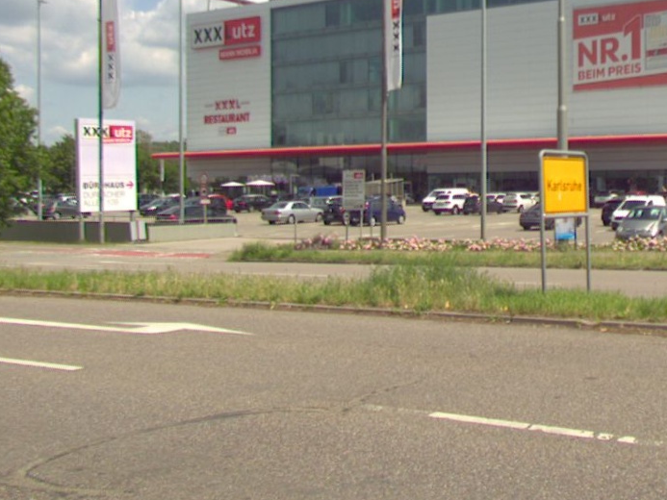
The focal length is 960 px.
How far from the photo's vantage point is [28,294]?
15.2 meters

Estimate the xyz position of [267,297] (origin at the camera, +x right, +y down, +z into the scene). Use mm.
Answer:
(-778, 578, 12395)

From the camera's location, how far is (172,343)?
970 centimetres

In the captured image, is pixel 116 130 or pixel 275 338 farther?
pixel 116 130

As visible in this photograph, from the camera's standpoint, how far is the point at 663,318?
347 inches

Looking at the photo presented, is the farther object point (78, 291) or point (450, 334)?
point (78, 291)

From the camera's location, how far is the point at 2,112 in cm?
5242

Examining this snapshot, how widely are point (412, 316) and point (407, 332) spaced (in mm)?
881

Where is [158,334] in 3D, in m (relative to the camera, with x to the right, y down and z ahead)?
(-1.78, 0.85, 10.55)

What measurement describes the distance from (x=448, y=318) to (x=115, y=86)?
36.4 metres

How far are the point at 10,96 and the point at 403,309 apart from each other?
155ft

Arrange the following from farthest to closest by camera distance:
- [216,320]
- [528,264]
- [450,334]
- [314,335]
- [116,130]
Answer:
[116,130]
[528,264]
[216,320]
[314,335]
[450,334]

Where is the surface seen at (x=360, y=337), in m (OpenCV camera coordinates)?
(0.29, 0.82, 9.49)

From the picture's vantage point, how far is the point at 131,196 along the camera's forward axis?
48.6 meters

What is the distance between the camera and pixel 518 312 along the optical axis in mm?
9785

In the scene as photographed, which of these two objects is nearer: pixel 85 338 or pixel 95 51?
pixel 85 338

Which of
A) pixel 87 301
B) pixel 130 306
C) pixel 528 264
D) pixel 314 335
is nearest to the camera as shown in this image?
pixel 314 335

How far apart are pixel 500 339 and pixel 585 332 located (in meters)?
0.82

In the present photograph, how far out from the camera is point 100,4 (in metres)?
44.5

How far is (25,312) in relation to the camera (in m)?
13.4

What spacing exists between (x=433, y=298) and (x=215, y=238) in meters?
38.2

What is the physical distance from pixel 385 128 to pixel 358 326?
24.9 m

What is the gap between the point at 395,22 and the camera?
33.9 meters
